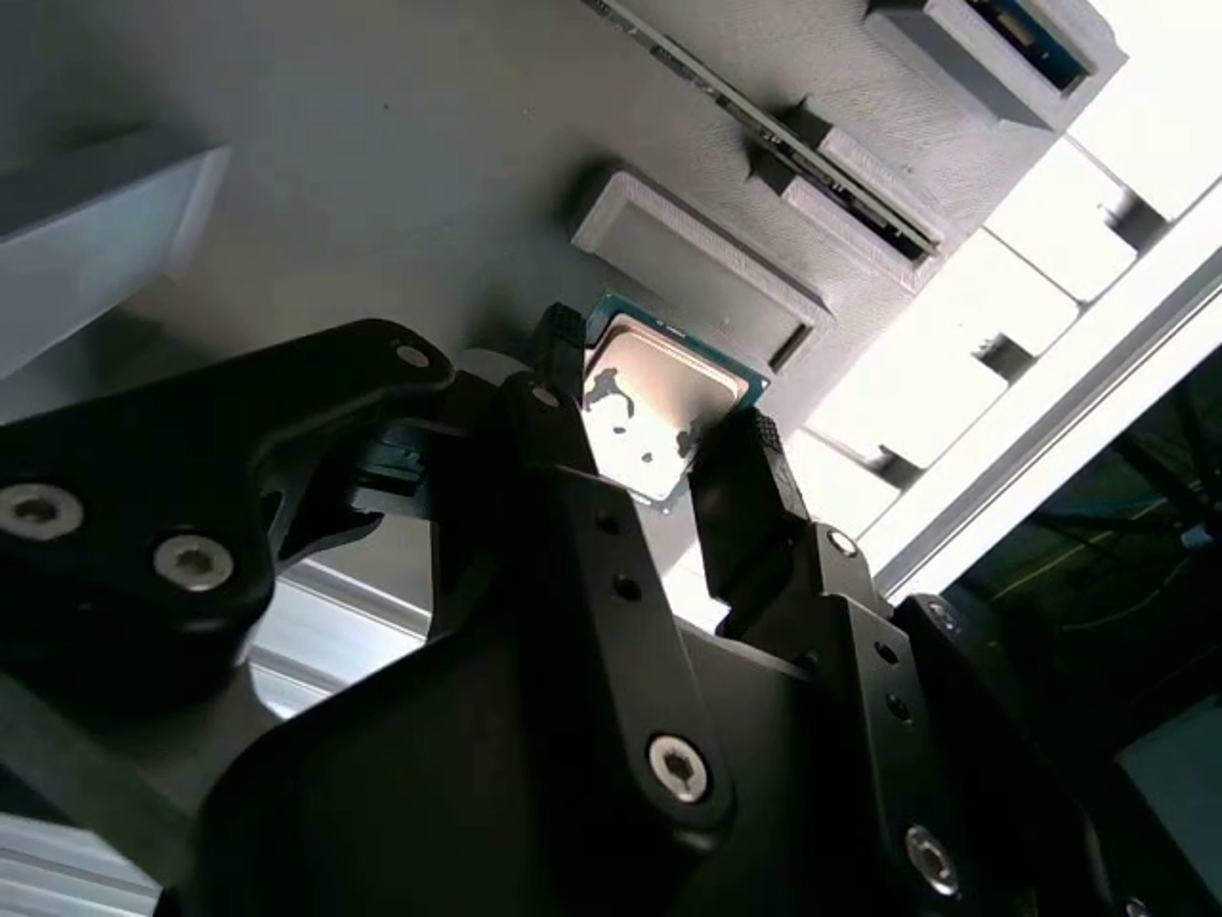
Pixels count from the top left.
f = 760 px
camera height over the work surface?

16.8 centimetres

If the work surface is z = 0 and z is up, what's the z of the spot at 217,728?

12.4 centimetres

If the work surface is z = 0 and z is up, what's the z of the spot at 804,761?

11.9 centimetres

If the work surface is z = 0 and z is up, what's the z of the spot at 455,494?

7.4 centimetres

